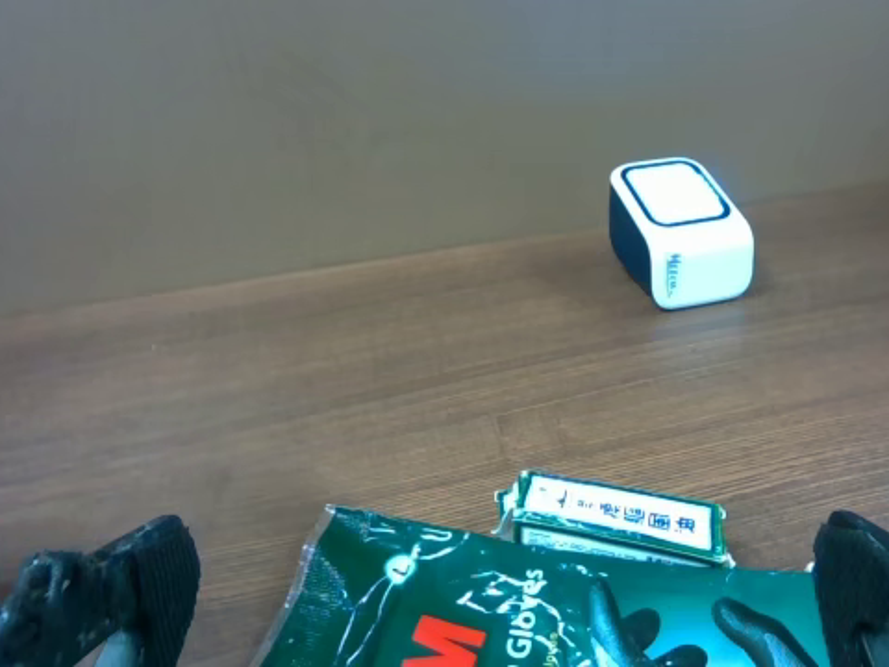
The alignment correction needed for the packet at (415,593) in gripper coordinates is 4 cm to the left and 14 cm down.
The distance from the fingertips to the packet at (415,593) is 19 cm.
